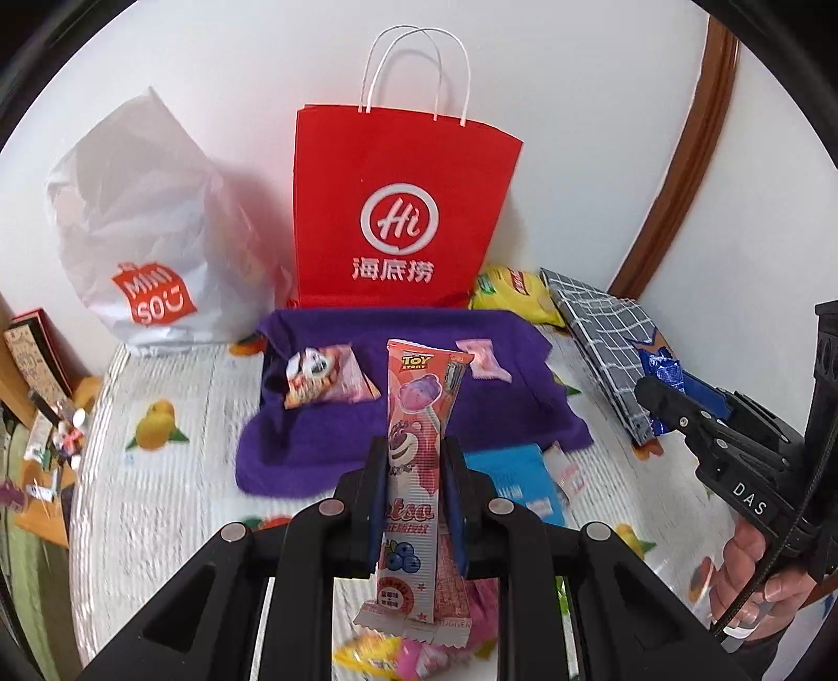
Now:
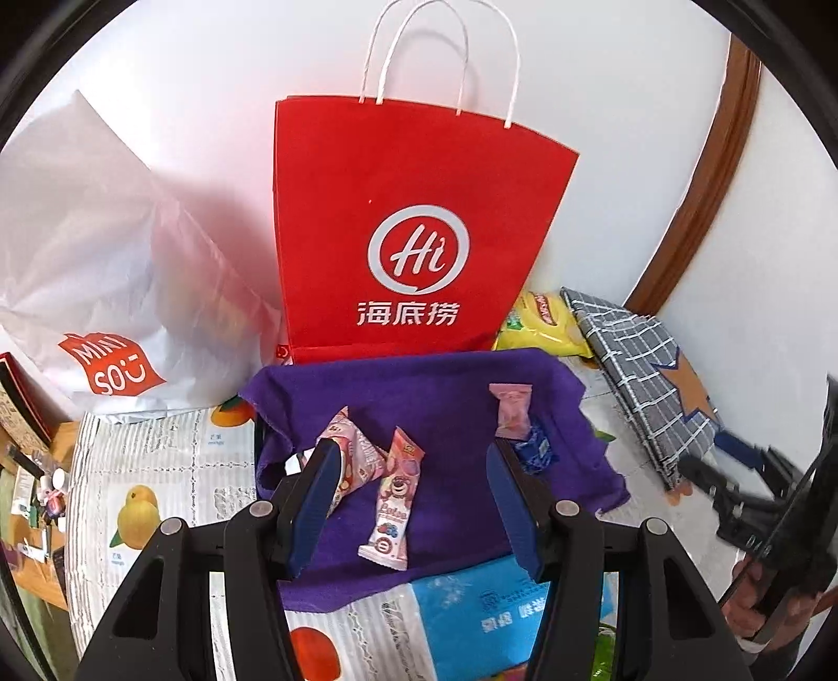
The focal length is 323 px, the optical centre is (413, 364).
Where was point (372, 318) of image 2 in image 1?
[364, 272]
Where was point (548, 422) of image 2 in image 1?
[514, 369]
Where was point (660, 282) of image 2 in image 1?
[639, 268]
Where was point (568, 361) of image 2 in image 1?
[541, 327]
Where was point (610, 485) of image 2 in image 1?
[569, 421]
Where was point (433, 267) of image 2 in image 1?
[411, 232]
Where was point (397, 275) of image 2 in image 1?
[383, 238]
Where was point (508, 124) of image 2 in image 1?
[463, 122]
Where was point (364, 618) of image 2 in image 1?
hidden
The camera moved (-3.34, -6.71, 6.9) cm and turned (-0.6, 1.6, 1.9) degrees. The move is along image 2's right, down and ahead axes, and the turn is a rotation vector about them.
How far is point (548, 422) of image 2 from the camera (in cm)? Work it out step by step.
In image 1: (514, 369)
Lens distortion: too large to triangulate
Depth ≈ 33.9 cm
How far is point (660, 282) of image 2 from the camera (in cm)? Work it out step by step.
In image 1: (639, 268)
Lens distortion: too large to triangulate
Depth ≈ 51.2 cm
